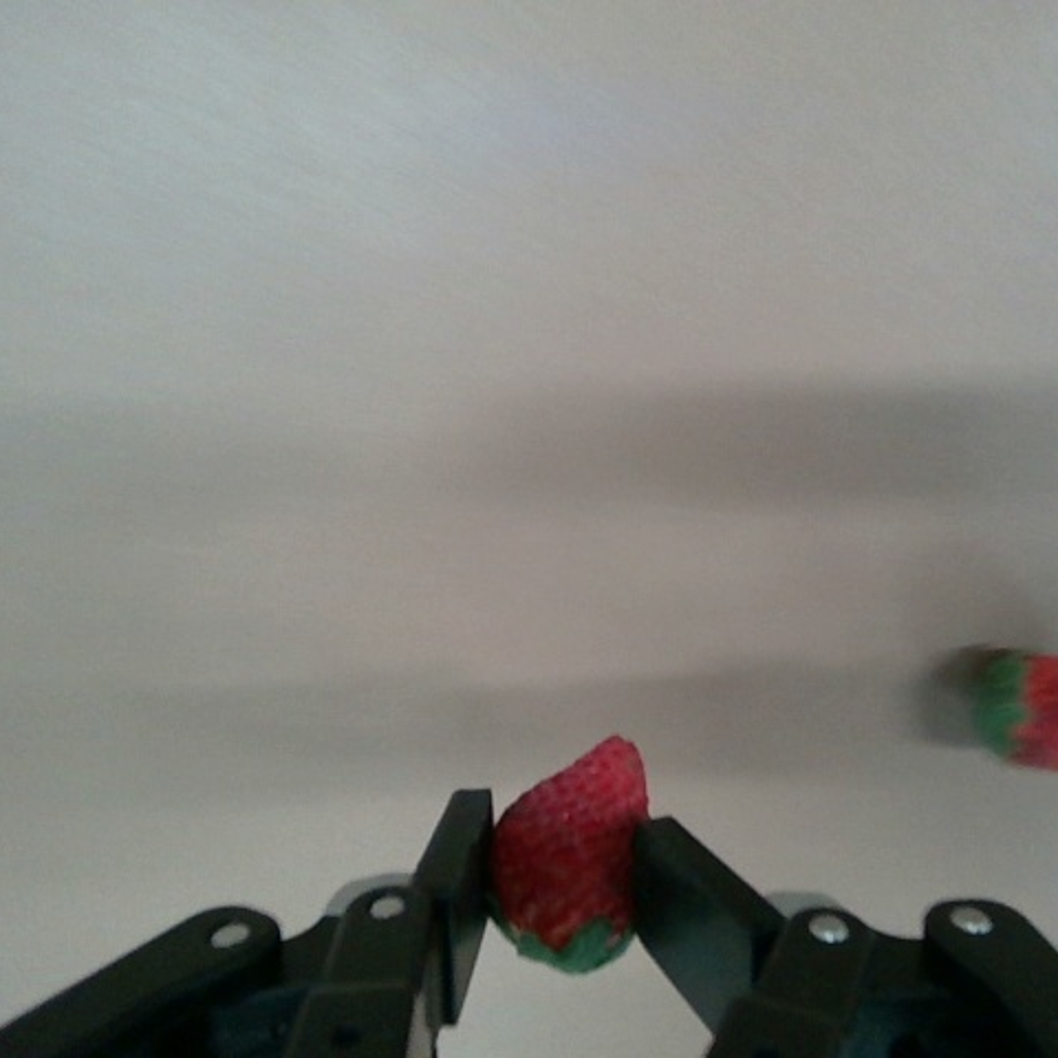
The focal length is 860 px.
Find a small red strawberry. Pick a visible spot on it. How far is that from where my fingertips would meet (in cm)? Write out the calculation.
Where the fingertips would meet: at (577, 843), depth ≈ 16.4 cm
Small red strawberry: at (563, 847), depth ≈ 14.0 cm
Forward = object depth − fingertip depth = 14.0 − 16.4 = -2.4 cm
Right of the fingertips ≈ -0.1 cm
Down from the fingertips ≈ -0.8 cm
Straight-line distance = √(forward² + right² + down²) = √((-2.4)² + (-0.1)² + (-0.8)²) = 2.5 cm
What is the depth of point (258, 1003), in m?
0.103
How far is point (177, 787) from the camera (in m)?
0.246
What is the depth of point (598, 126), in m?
0.198
